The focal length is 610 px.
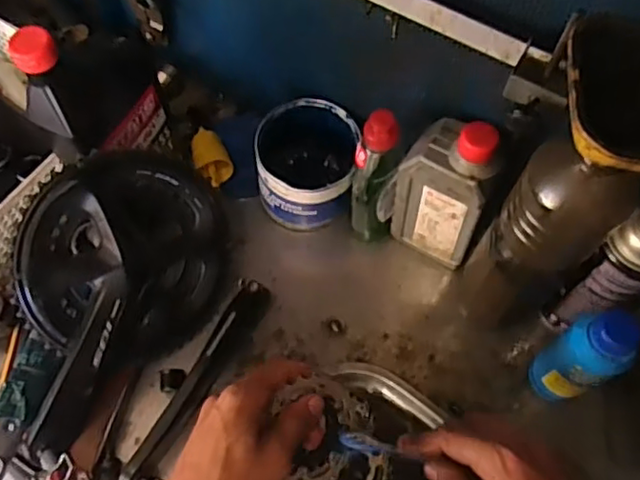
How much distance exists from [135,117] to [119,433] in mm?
285

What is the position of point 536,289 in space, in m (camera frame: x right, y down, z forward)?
(0.176, 0.040, 0.496)

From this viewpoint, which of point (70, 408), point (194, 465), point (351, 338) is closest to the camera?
point (194, 465)

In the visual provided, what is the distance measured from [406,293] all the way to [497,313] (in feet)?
0.330

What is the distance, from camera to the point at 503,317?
1.791ft

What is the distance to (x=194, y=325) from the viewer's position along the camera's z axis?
1.950 ft

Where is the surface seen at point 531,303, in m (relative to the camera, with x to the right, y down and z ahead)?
(0.182, 0.055, 0.525)

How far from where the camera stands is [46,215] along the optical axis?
49.0cm

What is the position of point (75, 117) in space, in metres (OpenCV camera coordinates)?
(-0.192, -0.096, 0.480)

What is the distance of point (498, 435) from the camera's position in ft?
1.387

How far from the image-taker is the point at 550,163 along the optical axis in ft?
1.332

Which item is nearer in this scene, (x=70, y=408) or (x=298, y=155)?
(x=70, y=408)

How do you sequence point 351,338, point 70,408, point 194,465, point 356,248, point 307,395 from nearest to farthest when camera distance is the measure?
point 194,465 < point 307,395 < point 70,408 < point 351,338 < point 356,248

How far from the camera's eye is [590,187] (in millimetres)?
398

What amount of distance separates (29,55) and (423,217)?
34.7 centimetres

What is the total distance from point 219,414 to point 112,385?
0.172m

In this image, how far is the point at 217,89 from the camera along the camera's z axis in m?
0.719

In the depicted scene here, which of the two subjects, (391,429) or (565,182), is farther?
(391,429)

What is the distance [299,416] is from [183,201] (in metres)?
0.230

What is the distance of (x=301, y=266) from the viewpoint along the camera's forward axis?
0.635 m

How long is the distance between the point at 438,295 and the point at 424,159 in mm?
163

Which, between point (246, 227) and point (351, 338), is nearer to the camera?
point (351, 338)

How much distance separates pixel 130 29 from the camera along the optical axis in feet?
2.257
